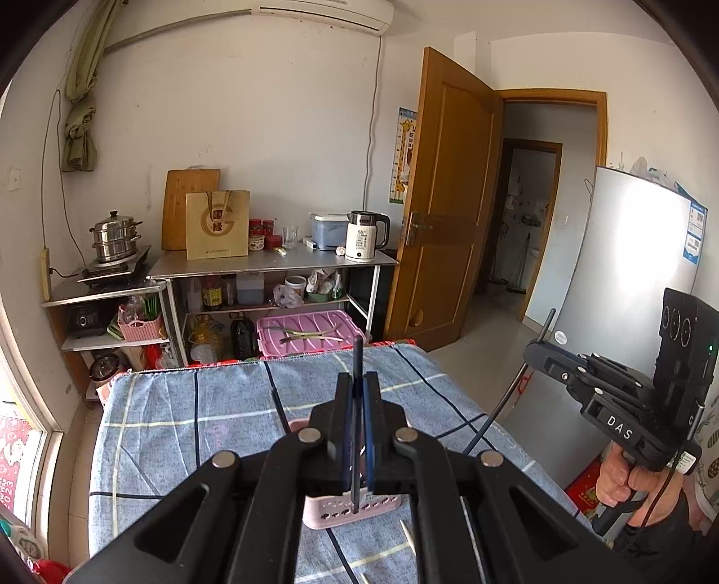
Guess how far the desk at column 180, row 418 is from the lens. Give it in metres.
0.41
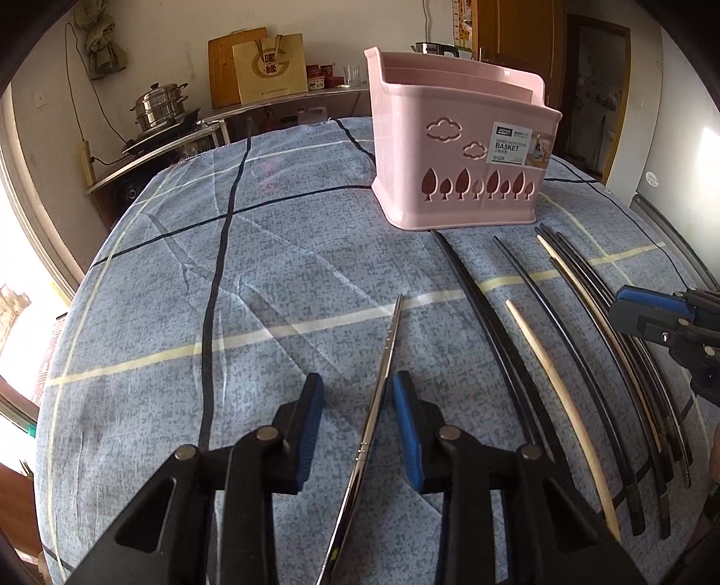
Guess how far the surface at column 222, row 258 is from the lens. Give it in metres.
0.19
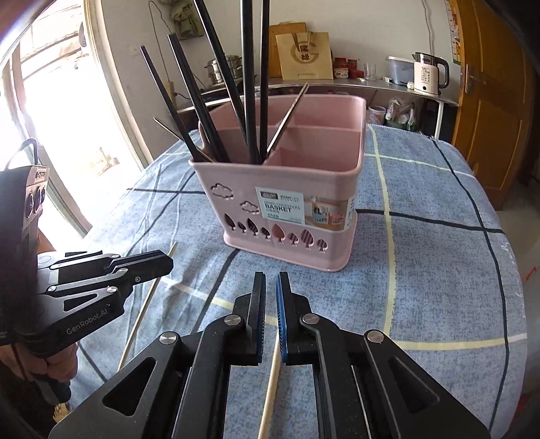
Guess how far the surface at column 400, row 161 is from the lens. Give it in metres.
0.30
